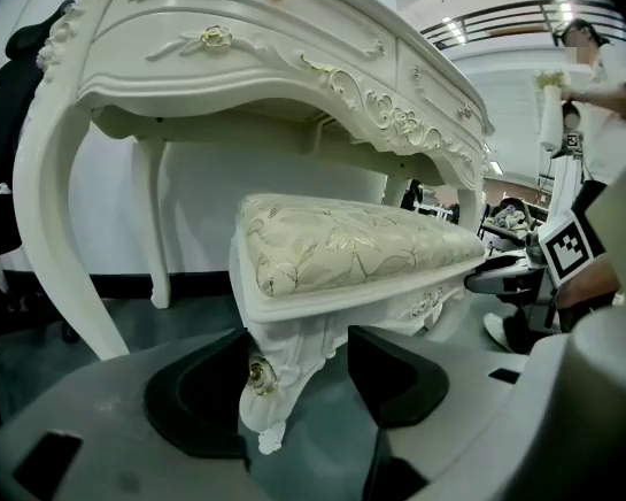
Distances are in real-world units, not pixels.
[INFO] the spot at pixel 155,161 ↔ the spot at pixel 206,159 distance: 5.9 inches
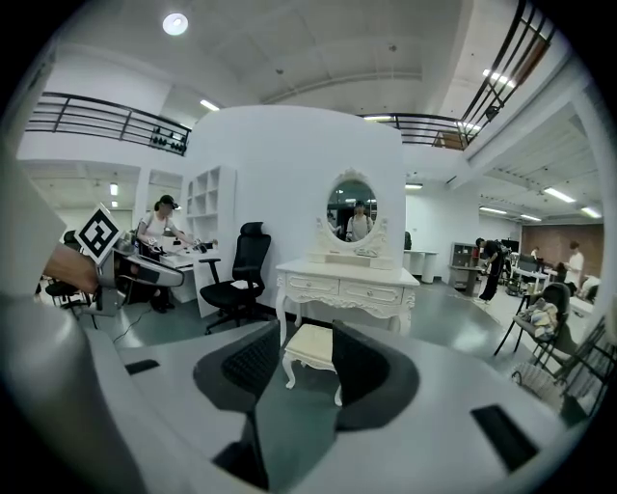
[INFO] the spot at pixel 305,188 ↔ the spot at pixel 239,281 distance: 48.3 inches
